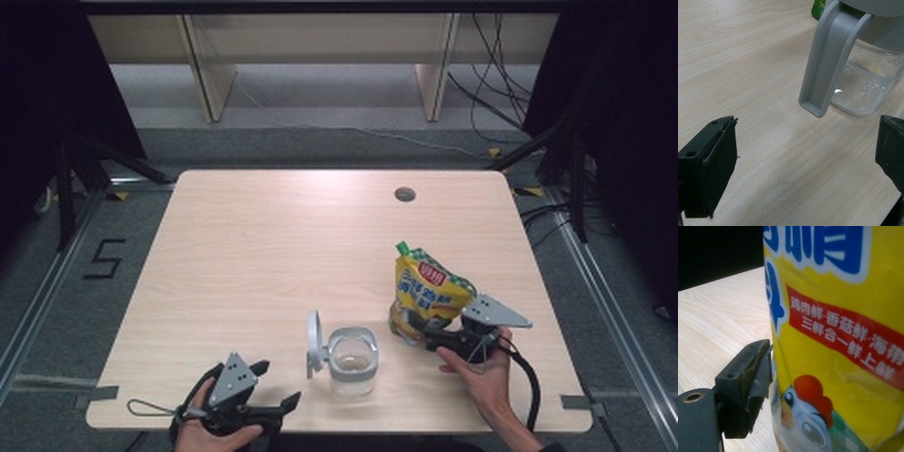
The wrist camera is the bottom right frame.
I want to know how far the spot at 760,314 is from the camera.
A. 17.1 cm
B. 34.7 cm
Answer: B
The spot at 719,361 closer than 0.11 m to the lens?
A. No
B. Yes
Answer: A
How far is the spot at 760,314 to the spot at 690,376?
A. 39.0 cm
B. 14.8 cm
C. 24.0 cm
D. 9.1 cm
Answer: B
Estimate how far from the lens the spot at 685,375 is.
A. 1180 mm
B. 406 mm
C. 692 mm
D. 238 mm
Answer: D
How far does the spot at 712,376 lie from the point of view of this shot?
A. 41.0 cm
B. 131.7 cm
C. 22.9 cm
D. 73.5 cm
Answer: C
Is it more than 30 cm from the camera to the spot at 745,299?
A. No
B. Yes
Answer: B
